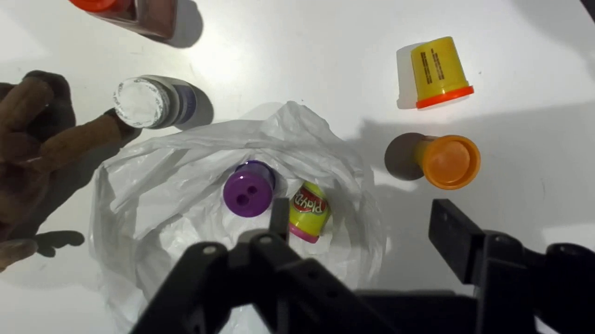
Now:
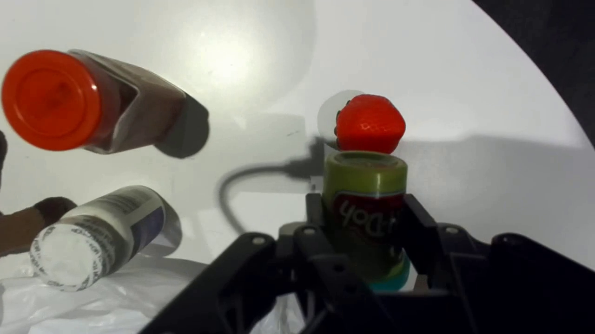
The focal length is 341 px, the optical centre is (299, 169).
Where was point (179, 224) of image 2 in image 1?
[207, 98]
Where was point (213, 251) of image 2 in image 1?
[240, 111]
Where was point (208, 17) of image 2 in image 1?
out of view
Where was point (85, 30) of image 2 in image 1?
out of view
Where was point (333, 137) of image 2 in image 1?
out of view
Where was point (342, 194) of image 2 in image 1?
moved
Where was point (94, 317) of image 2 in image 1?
[173, 172]
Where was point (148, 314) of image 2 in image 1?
[207, 146]
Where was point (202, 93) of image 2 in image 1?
out of view
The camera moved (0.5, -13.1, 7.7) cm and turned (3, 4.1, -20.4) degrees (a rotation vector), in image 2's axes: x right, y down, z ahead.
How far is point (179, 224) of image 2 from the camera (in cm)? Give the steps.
In image 1: (207, 98)
Lens distortion: small
Corrected for the turn = (207, 98) rotated by (-3, -4.1, 20.4) degrees = (210, 83)
Shift in y = 83 - 224 = -141 px
Pixels from centre = 83 - 169 = -86 px
Depth = (focal length * move down - pixels from centre * move ahead) / shift = (341 * (-13.1) - (-86) * 7.7) / (-141) = (-4467.1 - (-662.2)) / (-141) = -3804.9 / (-141) = 27.0 cm
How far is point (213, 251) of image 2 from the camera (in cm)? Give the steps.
In image 1: (240, 111)
Lens distortion: small
Corrected for the turn = (240, 111) rotated by (-3, -4.1, 20.4) degrees = (237, 107)
Shift in y = 107 - 251 = -144 px
Pixels from centre = 107 - 169 = -62 px
Depth = (focal length * move down - pixels from centre * move ahead) / shift = (341 * (-13.1) - (-62) * 7.7) / (-144) = (-4467.1 - (-477.4)) / (-144) = -3989.7 / (-144) = 27.7 cm
